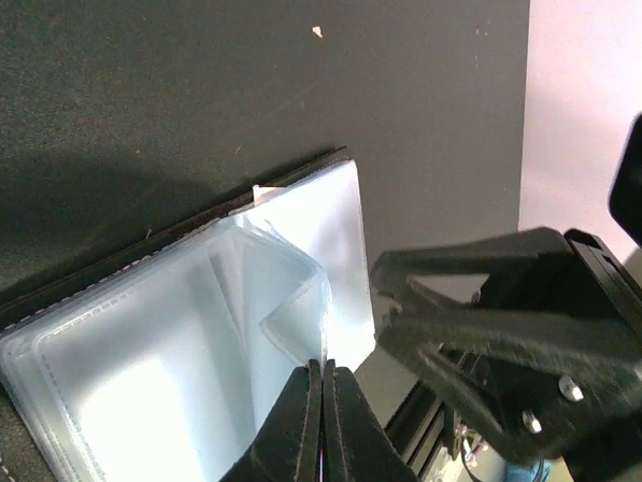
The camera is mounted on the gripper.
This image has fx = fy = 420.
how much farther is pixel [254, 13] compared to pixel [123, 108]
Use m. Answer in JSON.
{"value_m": 0.034}

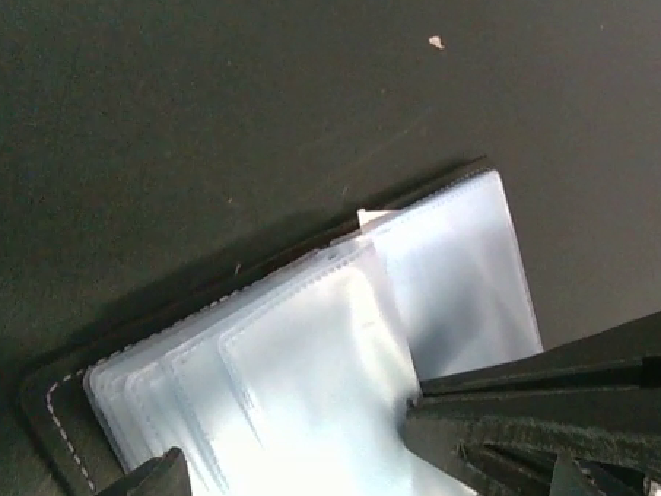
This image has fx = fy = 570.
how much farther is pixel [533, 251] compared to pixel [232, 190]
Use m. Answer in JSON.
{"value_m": 0.078}

